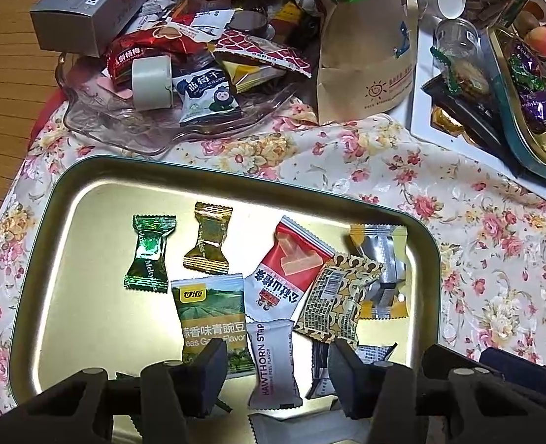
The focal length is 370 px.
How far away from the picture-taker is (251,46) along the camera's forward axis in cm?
29.1

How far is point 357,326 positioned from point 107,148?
0.787 feet

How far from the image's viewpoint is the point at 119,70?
28.5 centimetres

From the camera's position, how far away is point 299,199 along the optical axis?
0.918ft

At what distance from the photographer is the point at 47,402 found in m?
0.069

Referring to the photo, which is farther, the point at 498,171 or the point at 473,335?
the point at 498,171

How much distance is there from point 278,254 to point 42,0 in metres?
0.321

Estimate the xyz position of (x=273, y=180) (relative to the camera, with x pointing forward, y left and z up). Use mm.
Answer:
(289, 0, 33)

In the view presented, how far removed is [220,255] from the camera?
26.5cm

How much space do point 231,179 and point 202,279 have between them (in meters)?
0.076

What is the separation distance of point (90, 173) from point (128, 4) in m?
0.184

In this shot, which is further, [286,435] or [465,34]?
[465,34]

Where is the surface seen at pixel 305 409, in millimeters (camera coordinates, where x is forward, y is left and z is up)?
(232, -22, -130)

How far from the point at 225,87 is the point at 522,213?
319 mm

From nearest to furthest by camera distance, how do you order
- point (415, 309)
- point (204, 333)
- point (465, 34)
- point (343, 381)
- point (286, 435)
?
point (343, 381) → point (286, 435) → point (204, 333) → point (415, 309) → point (465, 34)

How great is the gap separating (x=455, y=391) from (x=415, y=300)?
207 millimetres

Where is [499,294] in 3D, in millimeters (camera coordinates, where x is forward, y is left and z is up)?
(287, -209, -62)

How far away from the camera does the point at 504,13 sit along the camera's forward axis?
37.4cm

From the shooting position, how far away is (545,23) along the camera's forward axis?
462 millimetres

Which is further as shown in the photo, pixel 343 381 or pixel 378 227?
pixel 378 227

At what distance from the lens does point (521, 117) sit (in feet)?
0.952

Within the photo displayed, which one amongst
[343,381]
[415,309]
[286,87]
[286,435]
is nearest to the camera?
[343,381]

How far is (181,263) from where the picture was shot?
26.2 centimetres
